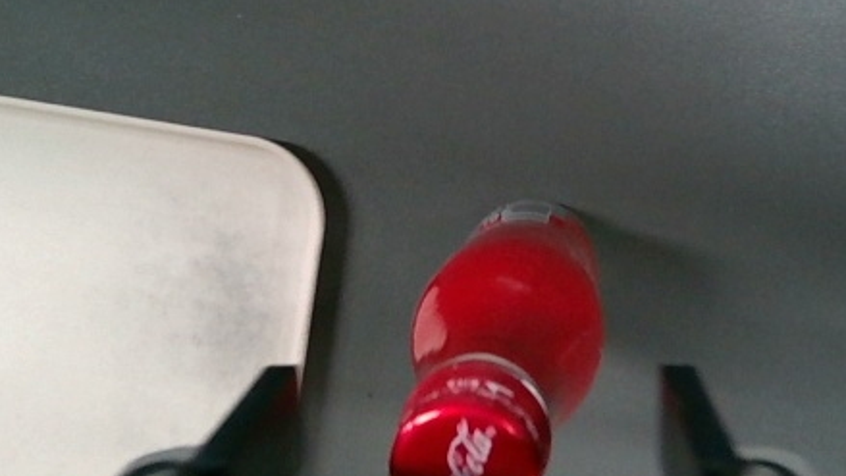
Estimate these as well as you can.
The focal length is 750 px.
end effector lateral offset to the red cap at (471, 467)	0.003 metres to the right
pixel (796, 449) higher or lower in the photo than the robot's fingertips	lower
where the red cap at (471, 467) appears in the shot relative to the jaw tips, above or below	below
